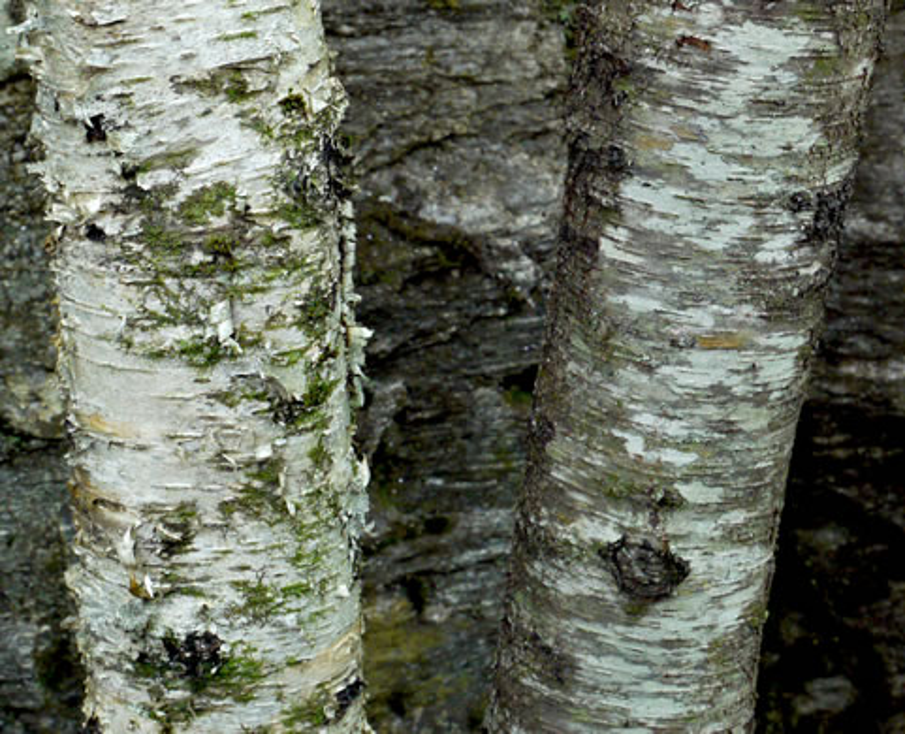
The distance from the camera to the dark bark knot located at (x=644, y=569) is 0.940 m.
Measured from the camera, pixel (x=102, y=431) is 0.877 m away.
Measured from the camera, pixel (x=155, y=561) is 0.886 m away.
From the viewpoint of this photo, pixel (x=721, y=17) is 0.859 m away.
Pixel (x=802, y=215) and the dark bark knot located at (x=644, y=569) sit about 0.220 m from each other.
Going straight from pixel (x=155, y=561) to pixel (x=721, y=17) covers 0.419 m.
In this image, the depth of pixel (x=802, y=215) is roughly 0.893 m.
